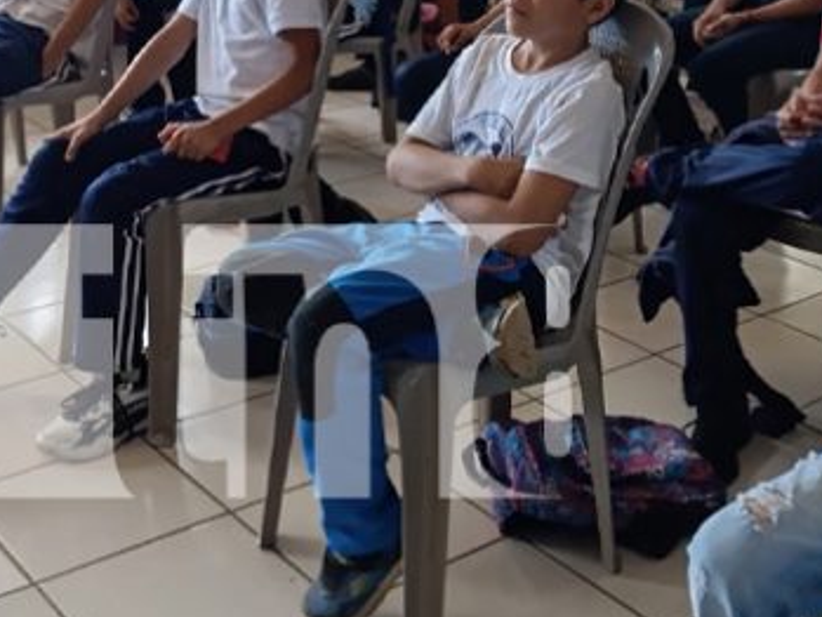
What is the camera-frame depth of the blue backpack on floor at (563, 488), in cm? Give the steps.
Edge pixels: (473, 455), (725, 493)
Actual size parallel to the image plane ≈ 37.4 cm
Apparent size = √((725 - 473)² + (493 - 455)²) = 255 px
Focal length ≈ 1460 px
Distance = focal length · actual size / apparent size = 1460 · 37.4 / 255 = 214.1 cm
